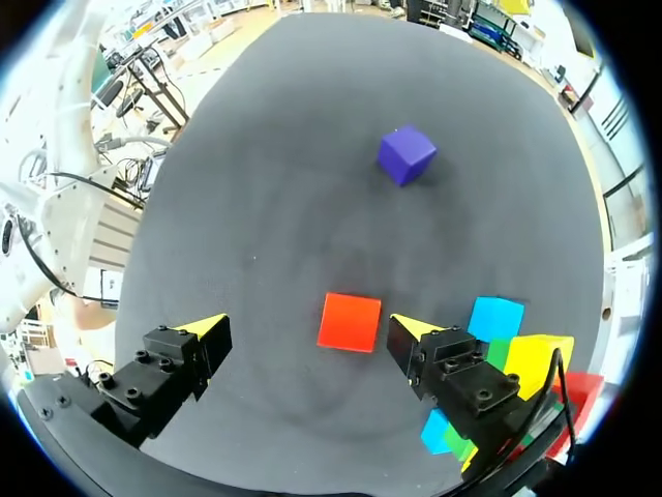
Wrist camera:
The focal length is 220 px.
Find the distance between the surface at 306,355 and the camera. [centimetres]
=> roughly 13.2 cm
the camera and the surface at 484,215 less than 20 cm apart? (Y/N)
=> Y
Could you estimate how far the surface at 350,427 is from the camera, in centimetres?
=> roughly 11.5 cm
